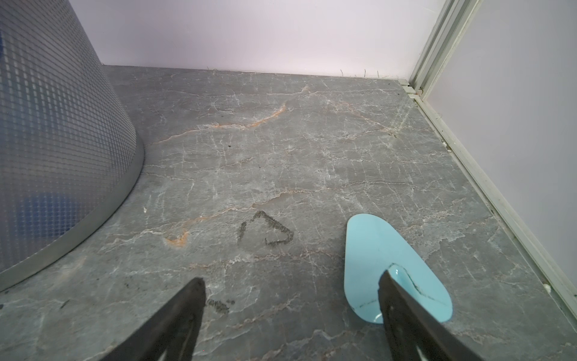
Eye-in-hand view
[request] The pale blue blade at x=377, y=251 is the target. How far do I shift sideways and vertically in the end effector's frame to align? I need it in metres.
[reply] right 0.070 metres, down 0.036 metres
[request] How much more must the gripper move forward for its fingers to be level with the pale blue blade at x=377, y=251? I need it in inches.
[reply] 2.2 inches
